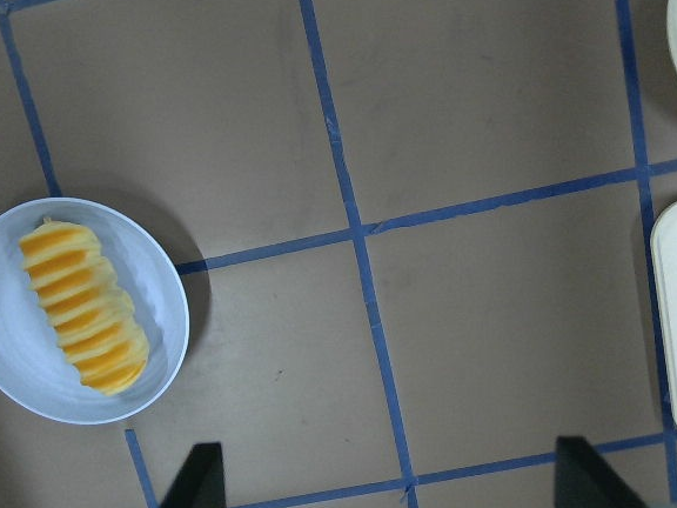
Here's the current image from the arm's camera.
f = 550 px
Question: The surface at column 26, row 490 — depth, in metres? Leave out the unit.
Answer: 0.532

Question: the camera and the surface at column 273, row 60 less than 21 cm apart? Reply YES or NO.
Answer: NO

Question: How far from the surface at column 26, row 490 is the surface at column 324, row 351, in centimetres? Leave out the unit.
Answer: 32.9

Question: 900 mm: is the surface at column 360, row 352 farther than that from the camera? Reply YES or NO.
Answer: NO

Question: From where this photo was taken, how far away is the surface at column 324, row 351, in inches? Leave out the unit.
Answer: 19.1

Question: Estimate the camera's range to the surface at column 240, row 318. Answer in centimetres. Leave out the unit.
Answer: 48.5

